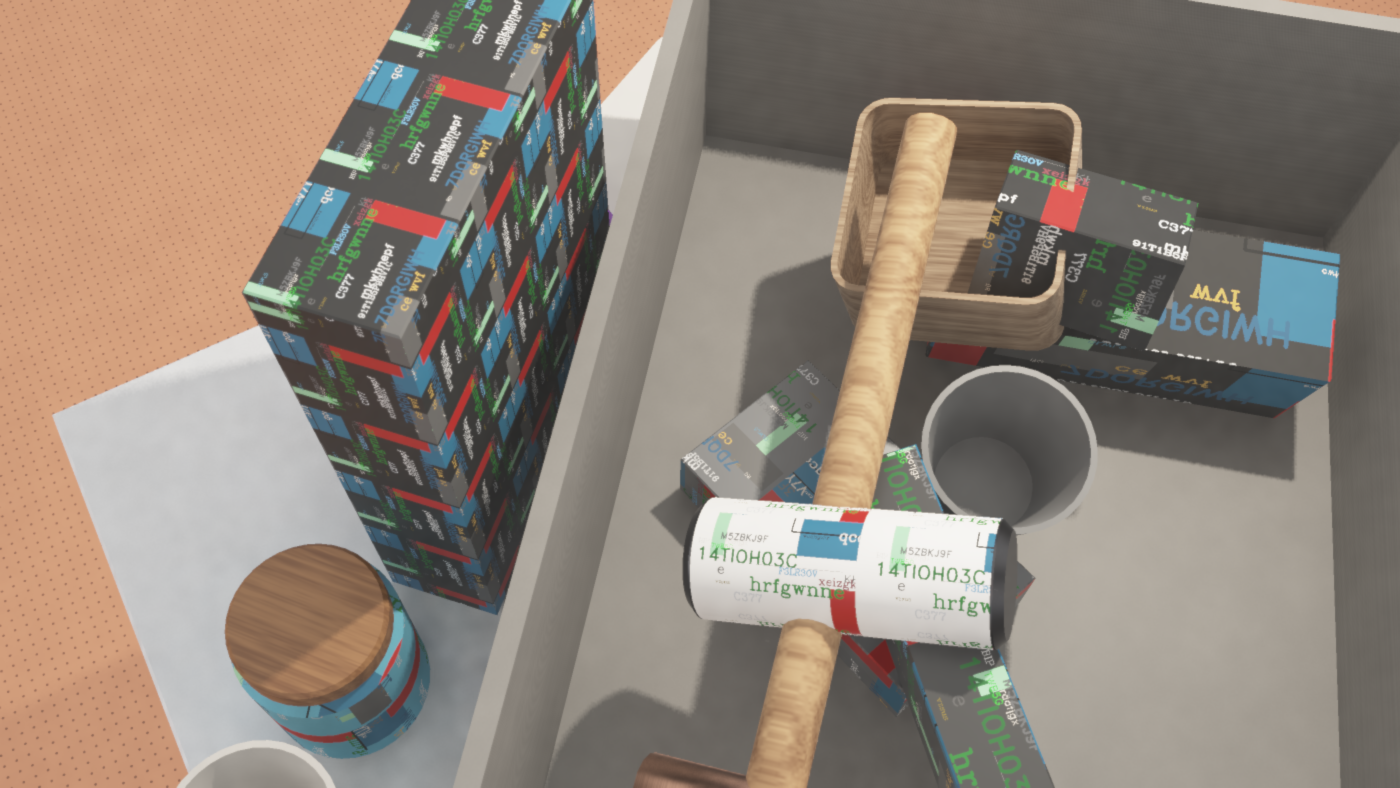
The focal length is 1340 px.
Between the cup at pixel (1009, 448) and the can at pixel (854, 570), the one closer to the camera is the can.
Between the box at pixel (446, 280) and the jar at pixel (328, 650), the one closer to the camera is the box.
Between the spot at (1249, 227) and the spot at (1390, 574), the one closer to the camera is the spot at (1390, 574).
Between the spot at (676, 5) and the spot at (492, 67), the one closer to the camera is the spot at (492, 67).
